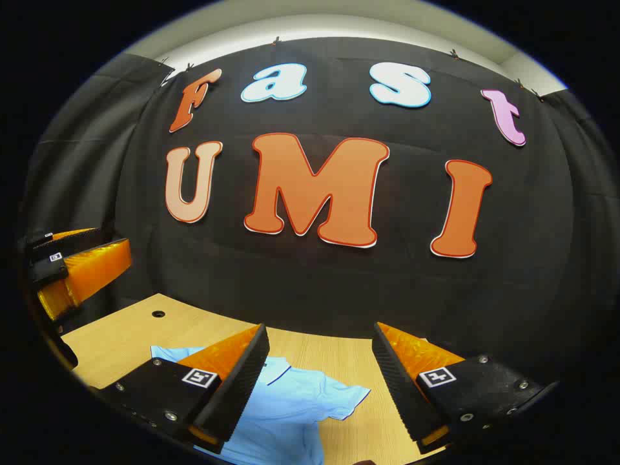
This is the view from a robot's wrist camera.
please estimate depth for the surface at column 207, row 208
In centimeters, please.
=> around 58.4 centimeters
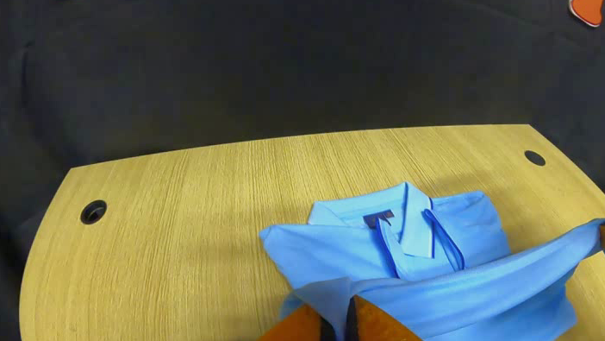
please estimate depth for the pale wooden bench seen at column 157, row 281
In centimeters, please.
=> around 27.4 centimeters
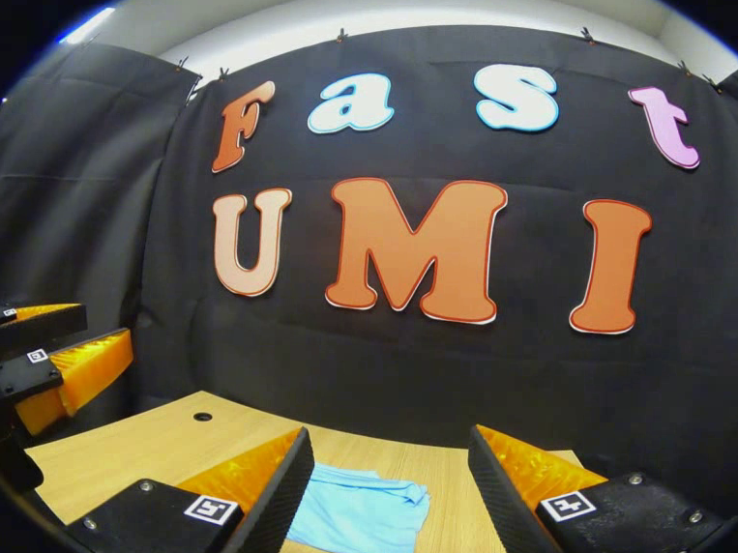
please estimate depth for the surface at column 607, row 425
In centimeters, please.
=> around 47.3 centimeters
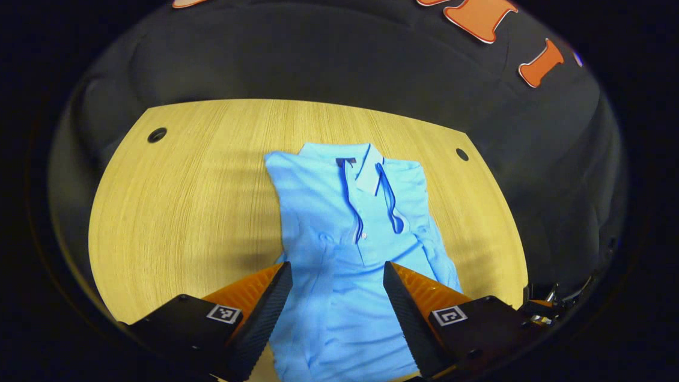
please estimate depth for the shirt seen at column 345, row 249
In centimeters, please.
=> around 26.7 centimeters
